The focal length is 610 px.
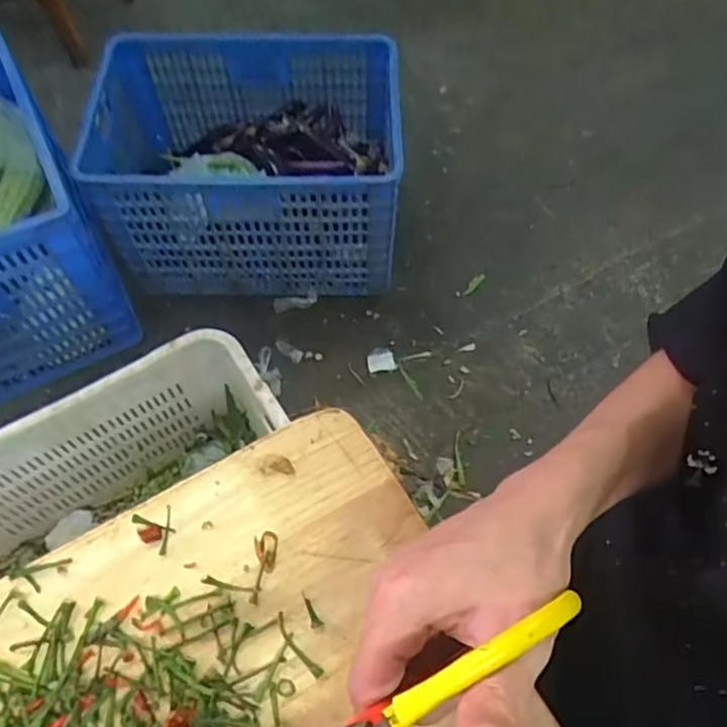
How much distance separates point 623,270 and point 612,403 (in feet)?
3.895

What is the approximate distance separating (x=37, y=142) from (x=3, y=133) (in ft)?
0.816

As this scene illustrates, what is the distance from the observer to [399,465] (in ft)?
3.921

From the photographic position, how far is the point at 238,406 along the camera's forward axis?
1.152 meters

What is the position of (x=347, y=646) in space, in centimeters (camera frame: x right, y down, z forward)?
(-0.9, 16.8, 35.9)

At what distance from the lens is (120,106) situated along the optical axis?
1287 mm

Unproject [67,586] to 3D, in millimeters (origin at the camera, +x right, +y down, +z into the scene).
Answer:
(-182, 137, 373)

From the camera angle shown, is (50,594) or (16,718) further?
(50,594)

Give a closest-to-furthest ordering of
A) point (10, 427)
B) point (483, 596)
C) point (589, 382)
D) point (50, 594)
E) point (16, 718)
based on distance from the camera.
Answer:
point (483, 596) → point (16, 718) → point (50, 594) → point (10, 427) → point (589, 382)

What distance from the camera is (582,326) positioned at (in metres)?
1.345

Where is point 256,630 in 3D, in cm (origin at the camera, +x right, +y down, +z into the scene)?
(-6.3, 15.8, 36.0)

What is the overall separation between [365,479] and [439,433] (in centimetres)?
83.9

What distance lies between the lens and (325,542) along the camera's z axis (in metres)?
0.387

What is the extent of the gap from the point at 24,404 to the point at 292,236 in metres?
0.683

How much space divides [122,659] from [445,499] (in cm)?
87.4

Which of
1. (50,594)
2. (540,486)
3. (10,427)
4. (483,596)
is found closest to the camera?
(483,596)

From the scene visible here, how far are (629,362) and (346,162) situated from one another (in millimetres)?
793

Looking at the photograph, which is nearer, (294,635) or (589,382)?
(294,635)

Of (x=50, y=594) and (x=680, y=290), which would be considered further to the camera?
(x=680, y=290)

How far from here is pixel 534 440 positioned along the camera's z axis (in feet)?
3.981

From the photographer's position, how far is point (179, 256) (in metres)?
1.299

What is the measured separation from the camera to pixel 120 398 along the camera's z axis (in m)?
0.987

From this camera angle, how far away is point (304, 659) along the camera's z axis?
0.353 m
